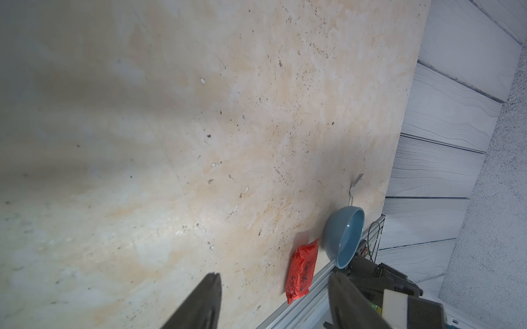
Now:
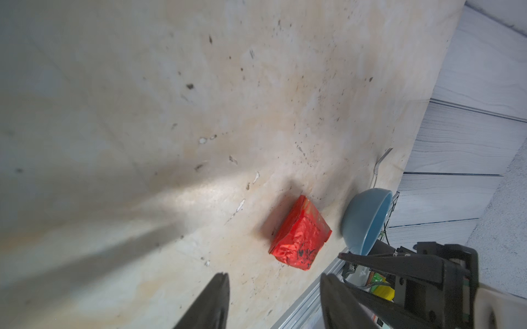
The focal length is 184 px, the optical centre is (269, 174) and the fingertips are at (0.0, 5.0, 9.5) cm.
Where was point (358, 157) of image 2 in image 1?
[331, 180]
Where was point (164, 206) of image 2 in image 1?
[189, 203]
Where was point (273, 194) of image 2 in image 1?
[259, 203]
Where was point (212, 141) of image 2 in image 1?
[219, 165]
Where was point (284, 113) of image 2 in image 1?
[265, 148]
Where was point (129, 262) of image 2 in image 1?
[167, 235]
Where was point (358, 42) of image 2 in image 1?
[317, 101]
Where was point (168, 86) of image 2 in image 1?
[198, 136]
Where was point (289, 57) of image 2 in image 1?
[267, 116]
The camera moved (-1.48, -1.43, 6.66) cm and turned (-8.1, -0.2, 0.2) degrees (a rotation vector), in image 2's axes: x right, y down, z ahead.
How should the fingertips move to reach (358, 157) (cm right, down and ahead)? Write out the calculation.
Same point in image 1: (331, 180)
Lens distortion: small
With the camera's turn undone = (331, 180) rotated by (8.1, 0.2, -0.2) degrees = (332, 154)
Disparity in x = 332 - 358 = -26 px
Pixels from centre = 332 - 269 = 63 px
Depth = (focal length * move right - pixels from centre * move ahead) / disparity = (184 * (-1.48) - 63 * 6.66) / (-26) = (-272.32 - 419.58) / (-26) = -691.9 / (-26) = 26.6 cm
Right of the camera: about 12.9 cm
Down from the camera: about -2.2 cm
Offset = (right, down, depth) - fingertips = (12.9, -2.2, 26.6) - (0.0, 5.0, 9.5) = (12.9, -7.2, 17.1) cm
Would closing now pinch that exact spot? no
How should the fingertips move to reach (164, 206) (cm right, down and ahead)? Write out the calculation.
Same point in image 1: (189, 203)
Lens distortion: small
With the camera's turn undone = (189, 203) rotated by (8.1, 0.2, -0.2) degrees = (191, 177)
Disparity in y = 177 - 206 = -29 px
Pixels from centre = 177 - 174 = 3 px
Depth = (focal length * move down - pixels from centre * move ahead) / disparity = (184 * (-1.43) - 3 * 6.66) / (-29) = (-263.12 - 19.98) / (-29) = -283.1 / (-29) = 9.8 cm
Right of the camera = (x - centre x) * depth / focal length = (164 - 269) * 9.8 / 184 = -5.6 cm
Down from the camera = (y - centre y) * depth / focal length = (206 - 174) * 9.8 / 184 = 1.7 cm
Offset = (right, down, depth) - fingertips = (-5.6, 1.7, 9.8) - (0.0, 5.0, 9.5) = (-5.6, -3.3, 0.3) cm
Would closing now pinch that exact spot? no
